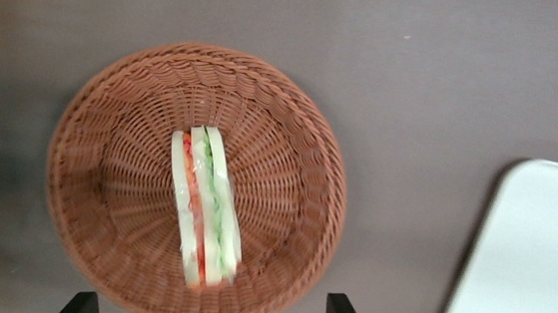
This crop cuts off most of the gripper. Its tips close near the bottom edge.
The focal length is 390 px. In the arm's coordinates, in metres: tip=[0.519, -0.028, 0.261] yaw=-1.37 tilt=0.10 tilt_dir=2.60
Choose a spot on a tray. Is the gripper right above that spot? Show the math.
Tray: pixel (511, 290)
Where the gripper would land: (247, 167)
Offset right in the image ≈ 0.298 m
Offset up in the image ≈ -0.145 m
Image right, in the arm's axes = (cos(yaw), sin(yaw)) = (cos(-1.37), sin(-1.37)) = (0.199, -0.980)
Image up, in the arm's axes = (-sin(yaw), cos(yaw)) = (0.980, 0.199)
Move = offset right × image right + offset up × image up = 0.298 × (0.199, -0.980) + (-0.145) × (0.980, 0.199) = (-0.083, -0.321) m
Target = tip + move = (0.519, -0.028) + (-0.083, -0.321) = (0.436, -0.349) m
Distance to move = √((-0.083)² + (-0.321)²) = 0.332 m
Lined up (within 0.02 m)? 0.332 ≥ 0.02, so no
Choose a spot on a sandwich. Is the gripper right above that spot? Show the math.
Sandwich: pixel (206, 219)
Where the gripper would land: (247, 167)
Offset right in the image ≈ -0.032 m
Offset up in the image ≈ -0.028 m
Image right, in the arm's axes = (cos(yaw), sin(yaw)) = (cos(-1.37), sin(-1.37)) = (0.199, -0.980)
Image up, in the arm's axes = (-sin(yaw), cos(yaw)) = (0.980, 0.199)
Move = offset right × image right + offset up × image up = -0.032 × (0.199, -0.980) + (-0.028) × (0.980, 0.199) = (-0.034, 0.026) m
Target = tip + move = (0.519, -0.028) + (-0.034, 0.026) = (0.485, -0.002) m
Distance to move = √((-0.034)² + 0.026²) = 0.043 m
Lined up (within 0.02 m)? 0.043 ≥ 0.02, so no
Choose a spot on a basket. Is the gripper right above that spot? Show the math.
Basket: pixel (82, 188)
Where the gripper would land: (247, 167)
Offset right in the image ≈ -0.176 m
Offset up in the image ≈ -0.020 m
Image right, in the arm's axes = (cos(yaw), sin(yaw)) = (cos(-1.37), sin(-1.37)) = (0.199, -0.980)
Image up, in the arm's axes = (-sin(yaw), cos(yaw)) = (0.980, 0.199)
Move = offset right × image right + offset up × image up = -0.176 × (0.199, -0.980) + (-0.020) × (0.980, 0.199) = (-0.055, 0.168) m
Target = tip + move = (0.519, -0.028) + (-0.055, 0.168) = (0.464, 0.140) m
Distance to move = √((-0.055)² + 0.168²) = 0.177 m
Lined up (within 0.02 m)? 0.177 ≥ 0.02, so no
